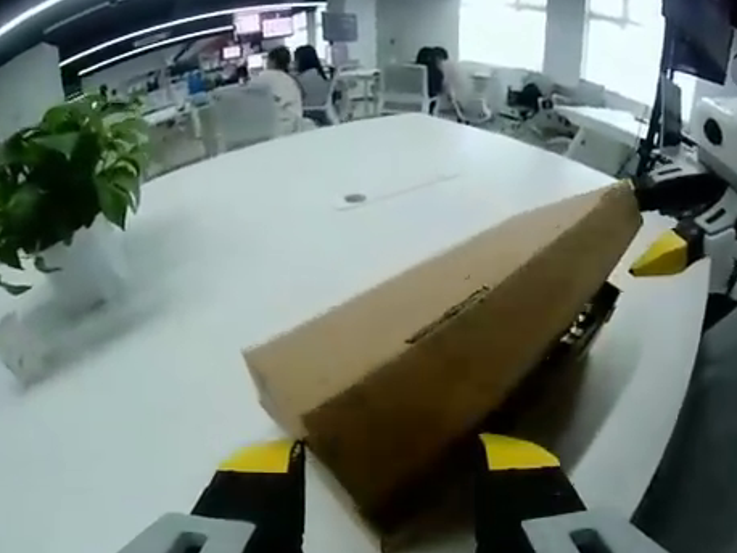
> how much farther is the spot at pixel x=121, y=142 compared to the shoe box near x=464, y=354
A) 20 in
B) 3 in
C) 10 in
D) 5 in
C
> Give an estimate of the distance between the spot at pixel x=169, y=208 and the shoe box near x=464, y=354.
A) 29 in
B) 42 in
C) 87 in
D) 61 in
A
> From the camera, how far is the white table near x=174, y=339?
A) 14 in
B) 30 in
A
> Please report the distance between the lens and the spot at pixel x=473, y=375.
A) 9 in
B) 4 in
B
